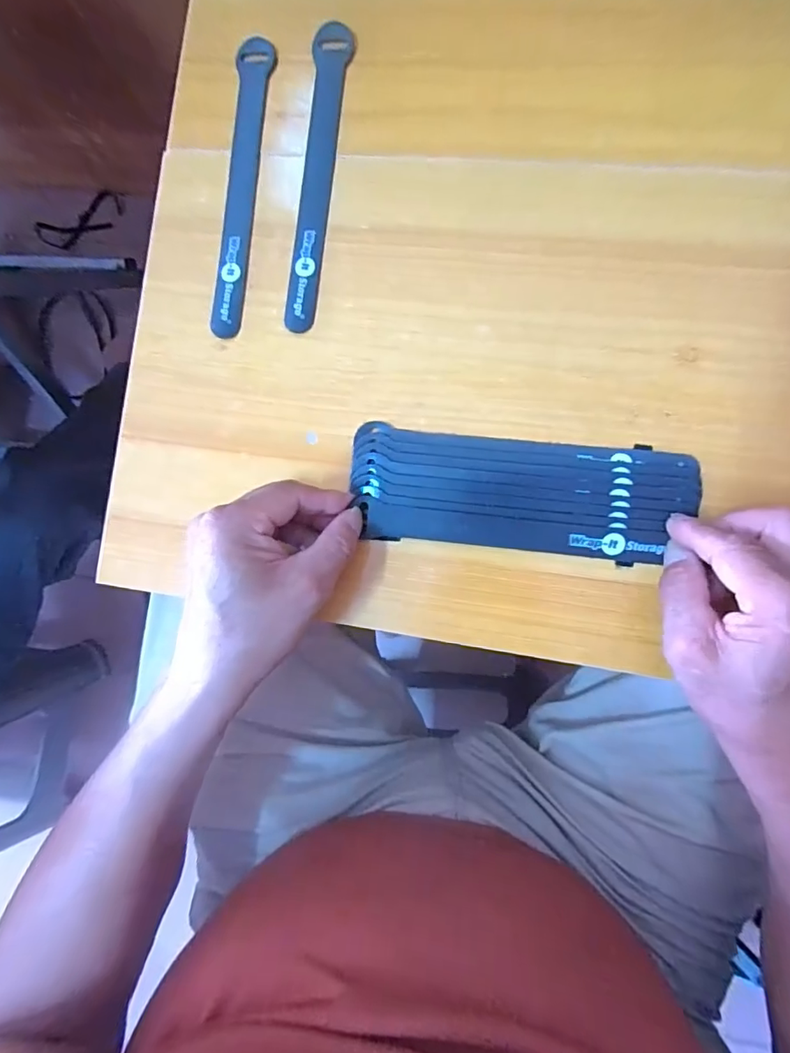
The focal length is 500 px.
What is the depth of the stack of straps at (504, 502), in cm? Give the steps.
Endpoints: (349, 478), (700, 509)
True size ≈ 21.0 cm
Size in pixels = √((700 − 349)² + (509 − 478)²) = 352 px
Depth = focal length × true size ÷ size in pixels = 500 × 21.0 ÷ 352 = 29.8 cm
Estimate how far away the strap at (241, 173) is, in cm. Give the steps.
Endpoints: (259, 37), (219, 338)
True size ≈ 20.1 cm
Size in pixels = √((259 − 219)² + (338 − 37)²) = 304 px
Depth = focal length × true size ÷ size in pixels = 500 × 20.1 ÷ 304 = 33.1 cm
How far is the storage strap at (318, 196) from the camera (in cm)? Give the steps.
Endpoints: (336, 21), (303, 334)
True size ≈ 20.5 cm
Size in pixels = √((336 − 303)² + (334 − 21)²) = 315 px
Depth = focal length × true size ÷ size in pixels = 500 × 20.5 ÷ 315 = 32.5 cm
